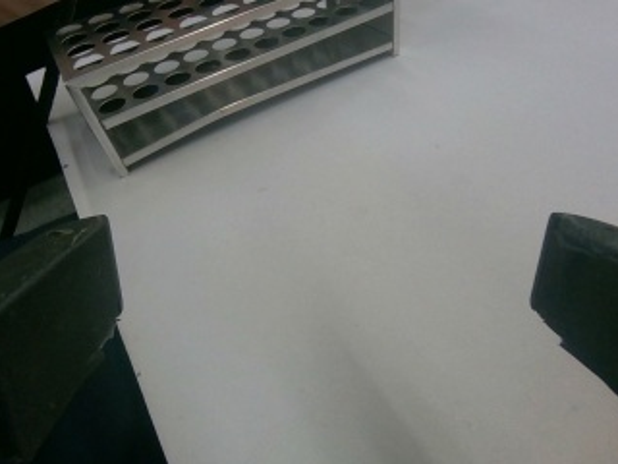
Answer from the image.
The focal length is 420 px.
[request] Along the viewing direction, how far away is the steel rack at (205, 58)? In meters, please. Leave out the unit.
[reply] 0.293
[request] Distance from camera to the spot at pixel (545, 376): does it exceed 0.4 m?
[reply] no
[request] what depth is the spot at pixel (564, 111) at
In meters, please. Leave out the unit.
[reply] 0.272
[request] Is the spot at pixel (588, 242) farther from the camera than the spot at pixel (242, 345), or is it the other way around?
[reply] spot at pixel (242, 345)
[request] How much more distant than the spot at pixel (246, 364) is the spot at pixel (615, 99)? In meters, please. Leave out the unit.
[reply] 0.092
